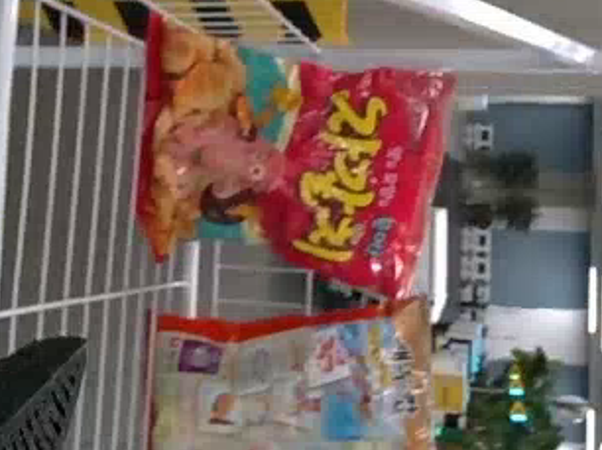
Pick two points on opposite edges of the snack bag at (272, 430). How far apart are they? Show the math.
Physical span ~ 19.2 cm
Edges: (152, 438), (429, 420)
Span in pixels = sqrt((429 - 152)**2 + (438 - 420)**2) = 278 px
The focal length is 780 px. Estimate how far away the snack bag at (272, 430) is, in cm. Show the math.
Distance = focal length * physical span / span in pixels = 780 * 19.2 / 278 = 53.9 cm
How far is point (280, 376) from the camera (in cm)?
53.7
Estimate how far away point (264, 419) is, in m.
0.535
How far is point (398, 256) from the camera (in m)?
0.556
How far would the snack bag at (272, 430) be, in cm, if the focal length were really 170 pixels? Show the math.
Distance = focal length * physical span / span in pixels = 170 * 19.2 / 278 = 11.7 cm
